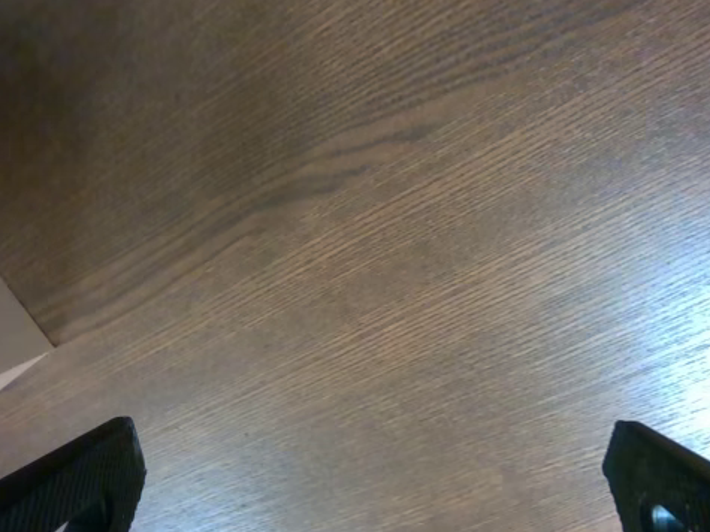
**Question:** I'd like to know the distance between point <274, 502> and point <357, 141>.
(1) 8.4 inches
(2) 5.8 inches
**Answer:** 1

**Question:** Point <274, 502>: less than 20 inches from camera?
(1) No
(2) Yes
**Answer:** 2

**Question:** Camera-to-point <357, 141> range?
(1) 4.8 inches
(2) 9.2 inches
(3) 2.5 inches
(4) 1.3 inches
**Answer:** 2

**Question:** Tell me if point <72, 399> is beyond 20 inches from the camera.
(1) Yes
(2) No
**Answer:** 2

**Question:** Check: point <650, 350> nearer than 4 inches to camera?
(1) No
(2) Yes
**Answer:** 1

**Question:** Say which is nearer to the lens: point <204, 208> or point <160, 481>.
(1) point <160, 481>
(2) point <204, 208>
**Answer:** 2

